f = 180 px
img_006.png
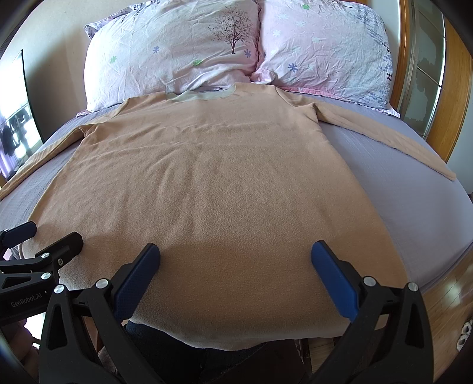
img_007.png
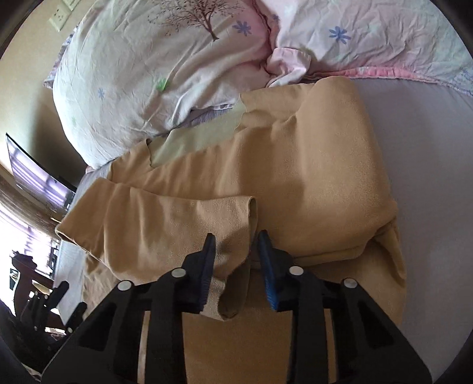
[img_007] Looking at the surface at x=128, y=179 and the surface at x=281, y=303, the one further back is the surface at x=128, y=179.
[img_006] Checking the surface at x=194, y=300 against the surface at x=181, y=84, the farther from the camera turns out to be the surface at x=181, y=84.
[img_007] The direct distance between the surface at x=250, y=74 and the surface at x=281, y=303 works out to 9.5 inches.
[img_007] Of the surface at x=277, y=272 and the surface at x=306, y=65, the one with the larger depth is the surface at x=306, y=65.
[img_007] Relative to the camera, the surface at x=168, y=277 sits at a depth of 2.8 inches.
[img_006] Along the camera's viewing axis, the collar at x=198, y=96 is 14.1 inches out.
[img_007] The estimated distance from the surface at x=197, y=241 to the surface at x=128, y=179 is 8.0 inches.
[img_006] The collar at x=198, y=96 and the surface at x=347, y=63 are 15.3 inches apart.
